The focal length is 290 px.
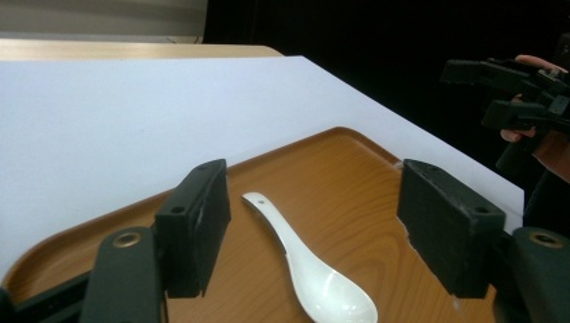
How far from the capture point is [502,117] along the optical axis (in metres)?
0.24

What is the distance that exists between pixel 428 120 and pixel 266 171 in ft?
3.18

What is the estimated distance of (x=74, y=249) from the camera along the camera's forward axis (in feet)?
0.55

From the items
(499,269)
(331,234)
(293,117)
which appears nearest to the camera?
(499,269)

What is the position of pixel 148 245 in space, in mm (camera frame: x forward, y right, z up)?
(61, -29, -17)

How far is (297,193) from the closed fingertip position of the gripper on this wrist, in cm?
16.4

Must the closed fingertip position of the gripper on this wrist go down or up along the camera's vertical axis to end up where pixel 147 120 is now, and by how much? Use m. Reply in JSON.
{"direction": "up", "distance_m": 0.048}

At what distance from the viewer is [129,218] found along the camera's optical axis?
0.19m

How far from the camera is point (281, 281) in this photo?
0.646 ft

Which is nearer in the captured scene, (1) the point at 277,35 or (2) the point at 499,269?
(2) the point at 499,269

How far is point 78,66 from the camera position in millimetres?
319

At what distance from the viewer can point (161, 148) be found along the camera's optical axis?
0.867 ft

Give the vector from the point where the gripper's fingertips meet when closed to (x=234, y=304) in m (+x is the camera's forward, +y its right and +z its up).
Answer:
(0.061, -0.040, -0.078)

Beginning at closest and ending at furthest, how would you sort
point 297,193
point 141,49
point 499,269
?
point 499,269 < point 297,193 < point 141,49

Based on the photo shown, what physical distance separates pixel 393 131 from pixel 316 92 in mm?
149

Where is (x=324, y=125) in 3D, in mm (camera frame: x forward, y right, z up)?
(421, 57, 52)

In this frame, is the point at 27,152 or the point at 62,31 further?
the point at 62,31

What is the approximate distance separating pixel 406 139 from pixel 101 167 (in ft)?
1.45

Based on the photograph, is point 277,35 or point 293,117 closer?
point 293,117

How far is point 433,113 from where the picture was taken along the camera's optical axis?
1055 millimetres

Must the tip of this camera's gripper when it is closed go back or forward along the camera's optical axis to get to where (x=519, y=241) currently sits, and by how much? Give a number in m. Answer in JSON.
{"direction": "back", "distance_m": 0.053}

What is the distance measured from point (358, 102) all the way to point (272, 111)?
0.22 metres

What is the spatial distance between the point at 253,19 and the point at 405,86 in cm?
80.2

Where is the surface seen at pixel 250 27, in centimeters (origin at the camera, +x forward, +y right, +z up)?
(143.9, -17.1, 66.4)

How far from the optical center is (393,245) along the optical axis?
264 millimetres

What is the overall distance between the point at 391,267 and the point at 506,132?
0.21 m

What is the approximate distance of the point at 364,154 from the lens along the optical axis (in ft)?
1.26
